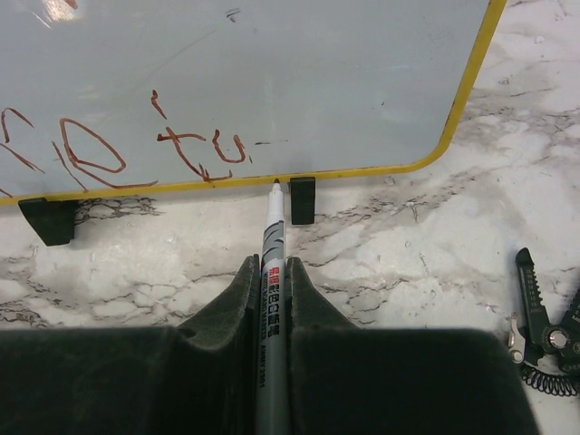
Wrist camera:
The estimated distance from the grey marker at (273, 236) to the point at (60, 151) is 0.11 m.
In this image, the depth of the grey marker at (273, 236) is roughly 0.15 m.
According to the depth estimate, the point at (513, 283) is 0.20 m from the camera.
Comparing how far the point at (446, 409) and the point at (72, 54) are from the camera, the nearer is the point at (446, 409).
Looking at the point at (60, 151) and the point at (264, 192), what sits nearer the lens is the point at (60, 151).
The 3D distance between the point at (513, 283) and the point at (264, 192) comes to 0.15 m.
